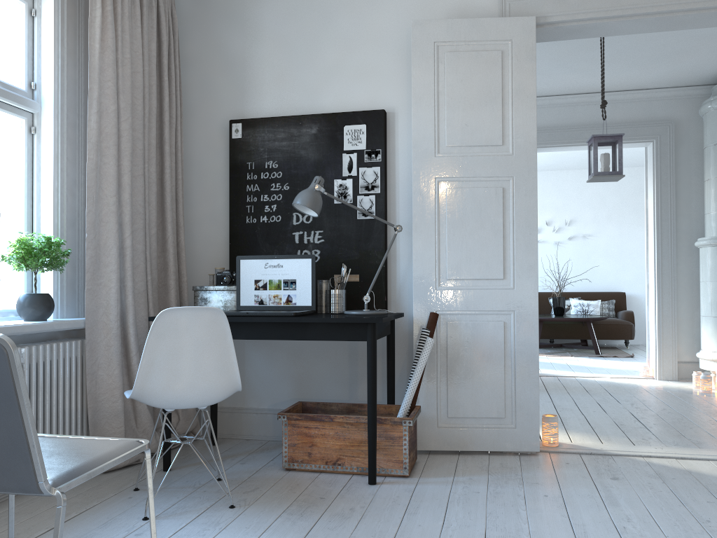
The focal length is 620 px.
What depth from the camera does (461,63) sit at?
11.0ft

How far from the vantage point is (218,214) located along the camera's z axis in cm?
379

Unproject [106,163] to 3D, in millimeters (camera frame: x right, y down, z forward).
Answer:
(-1242, -574, 3054)

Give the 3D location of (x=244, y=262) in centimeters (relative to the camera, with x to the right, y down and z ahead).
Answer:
(-62, -10, 334)

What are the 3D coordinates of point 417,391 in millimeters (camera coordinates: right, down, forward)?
(305, 571, 3197)

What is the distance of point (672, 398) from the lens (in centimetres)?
497

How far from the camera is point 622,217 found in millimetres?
9856

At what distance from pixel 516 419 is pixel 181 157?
2.45 meters

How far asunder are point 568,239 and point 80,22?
8356 millimetres

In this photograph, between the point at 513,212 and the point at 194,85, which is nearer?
the point at 513,212

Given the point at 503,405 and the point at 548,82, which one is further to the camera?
the point at 548,82

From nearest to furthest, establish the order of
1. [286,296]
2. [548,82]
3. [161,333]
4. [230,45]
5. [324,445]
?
[161,333] < [324,445] < [286,296] < [230,45] < [548,82]

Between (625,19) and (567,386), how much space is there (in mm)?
3351

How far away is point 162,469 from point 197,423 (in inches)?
23.6

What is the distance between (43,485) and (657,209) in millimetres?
5989

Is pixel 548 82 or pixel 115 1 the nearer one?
pixel 115 1

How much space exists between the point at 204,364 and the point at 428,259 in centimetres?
139

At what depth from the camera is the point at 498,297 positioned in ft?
10.9

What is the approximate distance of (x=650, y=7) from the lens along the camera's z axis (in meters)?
3.24

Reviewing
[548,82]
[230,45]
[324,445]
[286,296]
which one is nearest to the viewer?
[324,445]

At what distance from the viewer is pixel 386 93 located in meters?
3.57

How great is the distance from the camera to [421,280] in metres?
3.35

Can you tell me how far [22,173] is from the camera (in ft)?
9.79
